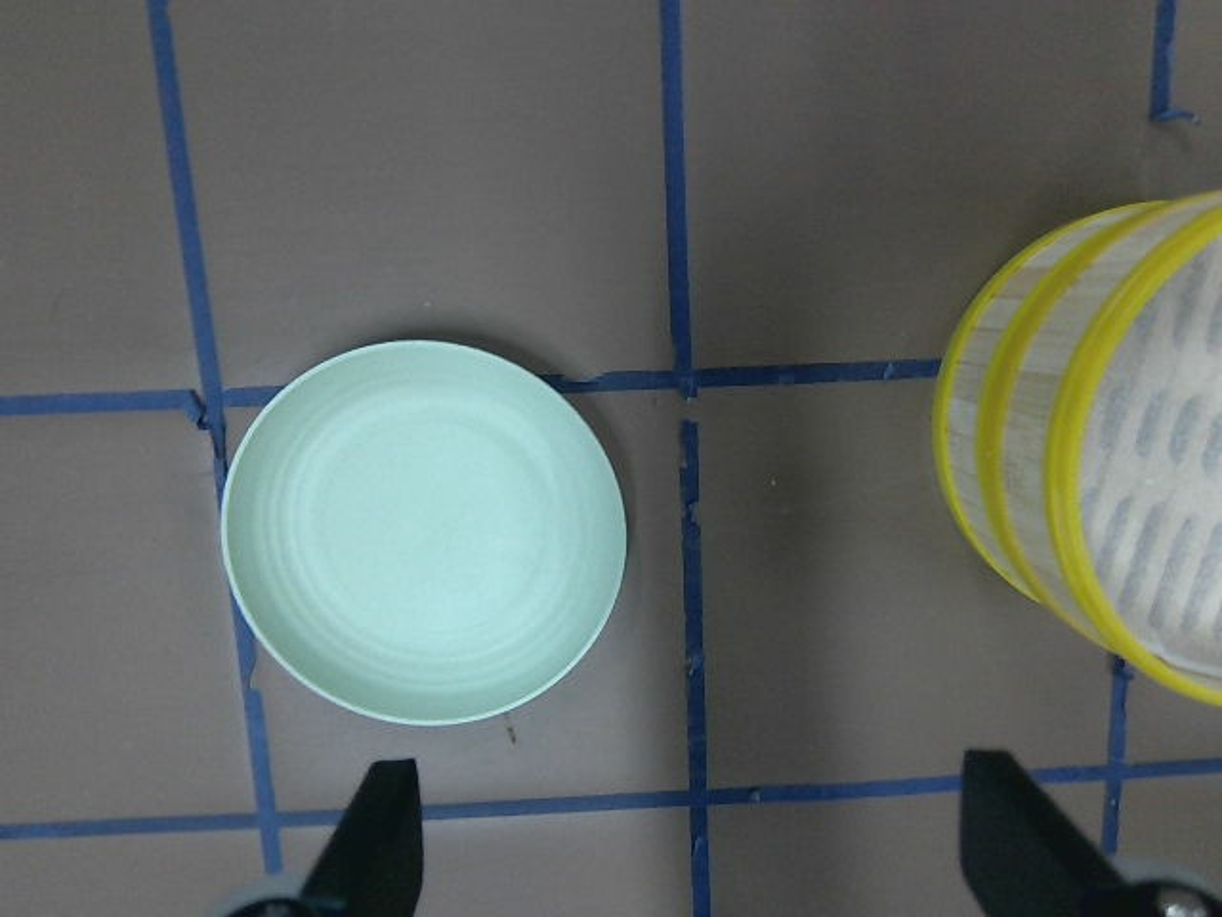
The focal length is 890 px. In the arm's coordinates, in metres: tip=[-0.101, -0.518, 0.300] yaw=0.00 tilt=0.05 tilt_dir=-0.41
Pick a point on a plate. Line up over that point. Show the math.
Plate: pixel (426, 533)
Going straight down, the gripper lands at: (619, 501)
Error right in the picture ~ -0.101 m
Error up in the picture ~ -0.019 m
Picture right, in the arm's axes = (cos(yaw), sin(yaw)) = (cos(0.00), sin(0.00)) = (1.000, 0.000)
Picture up, in the arm's axes = (-sin(yaw), cos(yaw)) = (0.000, 1.000)
Move = error right * picture right + error up * picture up = -0.101 * (1.000, 0.000) + (-0.019) * (0.000, 1.000) = (-0.101, -0.019) m
Target = tip + move = (-0.101, -0.518) + (-0.101, -0.019) = (-0.202, -0.537) m
Length of the move = sqrt((-0.101)**2 + (-0.019)**2) = 0.103 m
Lined up before moving (within 0.02 m)? 0.103 >= 0.02, so no
